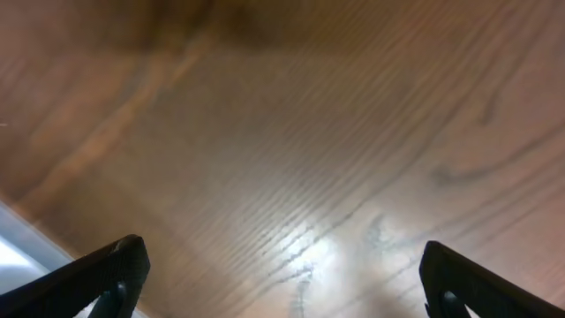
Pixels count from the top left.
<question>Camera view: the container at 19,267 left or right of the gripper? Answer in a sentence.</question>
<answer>The lateral correction needed for the container at 19,267 is to the left.</answer>
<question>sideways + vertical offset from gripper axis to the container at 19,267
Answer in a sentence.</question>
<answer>To line the gripper up with the container at 19,267 in its own frame, it should move 207mm to the left and 101mm down.</answer>
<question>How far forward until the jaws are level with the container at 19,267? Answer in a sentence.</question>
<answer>For the fingertips to be even with the container at 19,267, the arm must advance 96mm.</answer>
